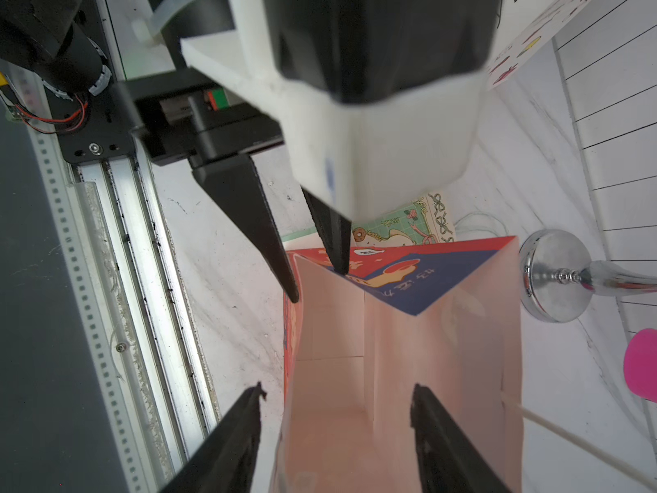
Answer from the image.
viewer distance to point x=28, y=65	25.4 centimeters
viewer distance to point x=573, y=269	43.5 centimeters
viewer distance to point x=639, y=30	40.9 centimeters
viewer distance to point x=568, y=355	46.5 centimeters
viewer distance to point x=93, y=21	32.5 centimeters
